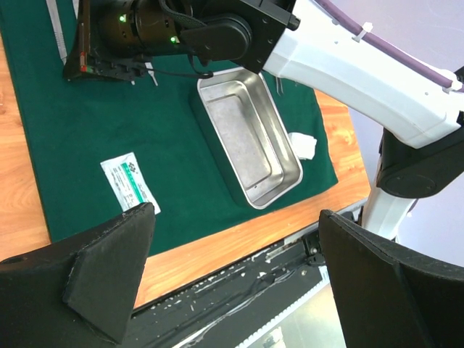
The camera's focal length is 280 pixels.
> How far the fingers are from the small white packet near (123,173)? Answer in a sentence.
I'd put it at 28.2 cm.
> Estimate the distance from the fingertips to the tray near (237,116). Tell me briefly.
40.9 cm, roughly.
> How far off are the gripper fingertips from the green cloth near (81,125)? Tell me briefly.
About 30.7 cm.
